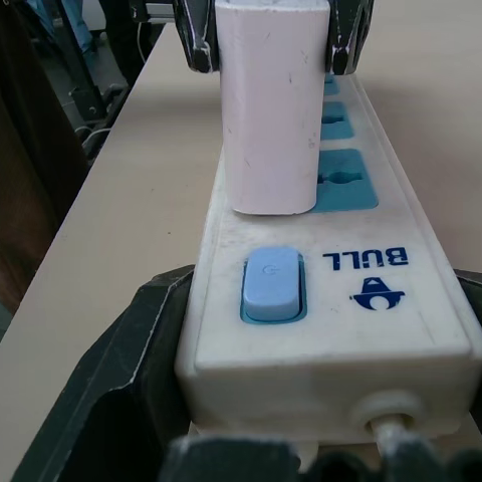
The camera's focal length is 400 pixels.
Question: Which sits closer to the frame's right border: the power strip at (373, 300) or the switch at (273, 284)?
Answer: the power strip

Question: To drag a selection box from the center of the white charger at (269, 106) to the center of the power strip at (373, 300) in top-origin pixel coordinates, would the y displacement be positive or negative?
Answer: positive

Question: If the power strip at (373, 300) were in the middle of the frame, which direction, left or right, would the camera turn to put the white charger at (269, 106) there instead?
Answer: left

Question: Trimming the picture strip by strip from its top, does the white charger at (269, 106) survive longer than the power strip at (373, 300)?
Answer: no

